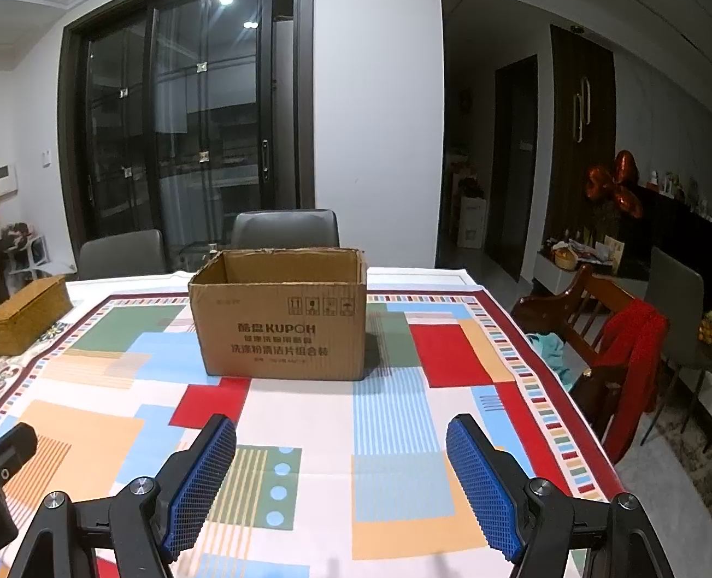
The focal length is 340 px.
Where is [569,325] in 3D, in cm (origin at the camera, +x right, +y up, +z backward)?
(61.2, -8.8, -82.2)

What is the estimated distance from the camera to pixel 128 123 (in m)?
1.419

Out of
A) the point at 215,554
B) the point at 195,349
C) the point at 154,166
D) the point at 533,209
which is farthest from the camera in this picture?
the point at 533,209

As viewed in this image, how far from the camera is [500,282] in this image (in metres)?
2.829

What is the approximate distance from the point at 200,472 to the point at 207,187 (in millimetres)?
1789

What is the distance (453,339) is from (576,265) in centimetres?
204.1

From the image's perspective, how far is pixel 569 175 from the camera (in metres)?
2.123

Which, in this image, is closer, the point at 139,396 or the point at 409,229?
the point at 139,396

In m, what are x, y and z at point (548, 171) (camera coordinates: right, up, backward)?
(1.491, 0.947, -2.202)

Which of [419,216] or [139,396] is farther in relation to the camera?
[419,216]

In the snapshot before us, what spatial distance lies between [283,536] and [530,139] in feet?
10.368

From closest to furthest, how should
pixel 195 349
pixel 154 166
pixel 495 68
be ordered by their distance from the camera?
1. pixel 195 349
2. pixel 154 166
3. pixel 495 68

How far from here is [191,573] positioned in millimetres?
187

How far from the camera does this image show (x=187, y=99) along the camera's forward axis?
4.567ft

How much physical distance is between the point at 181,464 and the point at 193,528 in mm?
18

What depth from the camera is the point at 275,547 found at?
229 millimetres

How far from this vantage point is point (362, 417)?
394 millimetres

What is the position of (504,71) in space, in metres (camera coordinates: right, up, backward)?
(1.510, 2.255, -2.673)

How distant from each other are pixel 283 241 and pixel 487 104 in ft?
10.697

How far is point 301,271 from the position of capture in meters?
0.538

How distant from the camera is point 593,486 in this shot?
0.266 meters

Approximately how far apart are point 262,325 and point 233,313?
40mm
